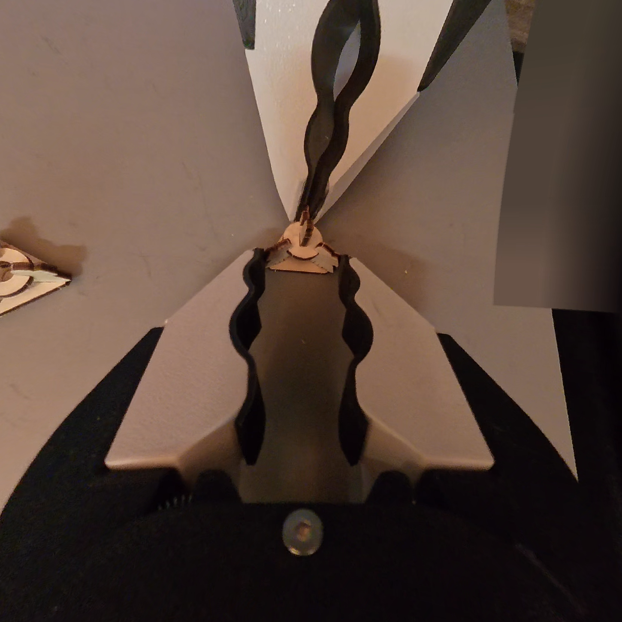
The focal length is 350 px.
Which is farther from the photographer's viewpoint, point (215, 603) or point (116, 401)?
point (116, 401)

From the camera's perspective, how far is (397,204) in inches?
7.11

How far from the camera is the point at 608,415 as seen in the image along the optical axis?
172 millimetres

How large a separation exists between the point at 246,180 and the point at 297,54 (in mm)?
65

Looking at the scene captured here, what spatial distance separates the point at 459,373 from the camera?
8.3 cm

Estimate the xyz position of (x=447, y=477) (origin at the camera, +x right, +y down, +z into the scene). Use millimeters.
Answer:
(24, 30, 63)

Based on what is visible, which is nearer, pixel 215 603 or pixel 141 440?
pixel 215 603

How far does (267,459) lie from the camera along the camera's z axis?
0.14 meters

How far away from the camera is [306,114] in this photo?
0.379 ft

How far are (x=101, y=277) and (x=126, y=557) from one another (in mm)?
115

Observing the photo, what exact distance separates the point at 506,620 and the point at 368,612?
1.7 cm

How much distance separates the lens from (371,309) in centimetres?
10.4

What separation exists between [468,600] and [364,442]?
3.1cm

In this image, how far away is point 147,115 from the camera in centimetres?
15.5

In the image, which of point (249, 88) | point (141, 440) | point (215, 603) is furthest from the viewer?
point (249, 88)

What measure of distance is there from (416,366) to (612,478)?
0.510 ft

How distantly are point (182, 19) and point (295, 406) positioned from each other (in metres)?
0.20

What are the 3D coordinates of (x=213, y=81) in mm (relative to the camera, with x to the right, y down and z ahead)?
(-49, -115, 168)

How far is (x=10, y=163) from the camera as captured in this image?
136 millimetres

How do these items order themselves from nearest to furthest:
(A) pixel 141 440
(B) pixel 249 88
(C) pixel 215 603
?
(C) pixel 215 603 < (A) pixel 141 440 < (B) pixel 249 88

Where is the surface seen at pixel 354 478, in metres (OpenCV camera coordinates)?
(0.018, 0.069, 0.145)

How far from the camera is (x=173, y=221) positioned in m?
0.15
